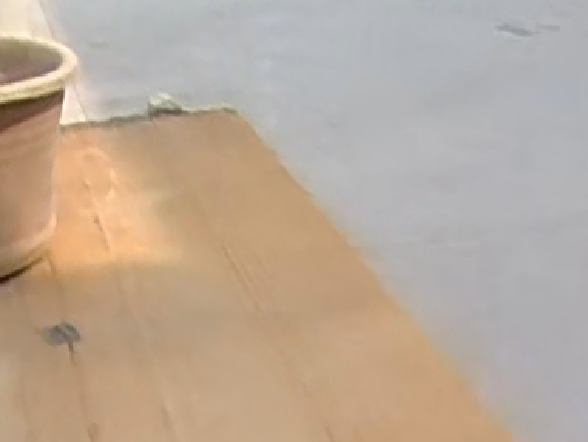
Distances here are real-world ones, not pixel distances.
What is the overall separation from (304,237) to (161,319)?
0.192 m

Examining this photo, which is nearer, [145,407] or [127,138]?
[145,407]

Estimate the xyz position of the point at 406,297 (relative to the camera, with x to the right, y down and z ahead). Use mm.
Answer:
(107, 73, 1061)

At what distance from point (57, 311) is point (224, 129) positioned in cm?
44.3

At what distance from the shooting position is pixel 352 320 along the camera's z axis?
38.82 inches

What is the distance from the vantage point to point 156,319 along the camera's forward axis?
1015mm

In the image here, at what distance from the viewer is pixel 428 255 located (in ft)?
3.409

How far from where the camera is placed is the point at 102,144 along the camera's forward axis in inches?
54.41

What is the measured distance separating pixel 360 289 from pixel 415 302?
0.053m

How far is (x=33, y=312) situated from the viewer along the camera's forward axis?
0.996 metres

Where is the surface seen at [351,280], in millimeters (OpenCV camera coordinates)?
(55, 57, 1070)

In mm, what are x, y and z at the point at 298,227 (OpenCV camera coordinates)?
(5, 7, 1152)

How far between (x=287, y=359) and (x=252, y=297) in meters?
0.123

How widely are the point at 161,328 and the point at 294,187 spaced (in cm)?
30.9

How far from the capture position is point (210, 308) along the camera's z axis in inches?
40.13

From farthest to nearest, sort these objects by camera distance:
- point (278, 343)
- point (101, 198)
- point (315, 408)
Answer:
point (101, 198), point (278, 343), point (315, 408)

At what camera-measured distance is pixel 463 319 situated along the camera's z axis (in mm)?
1000

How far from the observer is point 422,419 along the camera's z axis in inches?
32.92

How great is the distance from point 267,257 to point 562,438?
0.362 meters

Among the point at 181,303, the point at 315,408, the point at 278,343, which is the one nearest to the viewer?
the point at 315,408

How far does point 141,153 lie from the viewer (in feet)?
4.429

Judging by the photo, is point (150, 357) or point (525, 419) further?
point (150, 357)

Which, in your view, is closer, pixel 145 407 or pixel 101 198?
pixel 145 407
